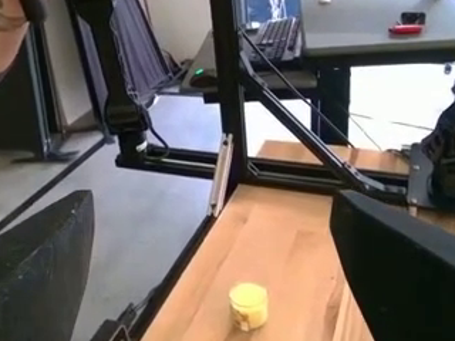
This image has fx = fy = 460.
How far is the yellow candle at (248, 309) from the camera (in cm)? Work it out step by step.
Real size ≈ 5.7 cm
Edges: (248, 283), (248, 330)
Size in the image = 330 − 283 = 47 px
Depth = focal length × real size ÷ size in the image = 460 × 5.7 ÷ 47 = 55.8 cm
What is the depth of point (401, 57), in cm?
107.6
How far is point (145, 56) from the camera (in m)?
3.629
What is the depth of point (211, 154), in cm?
97.1
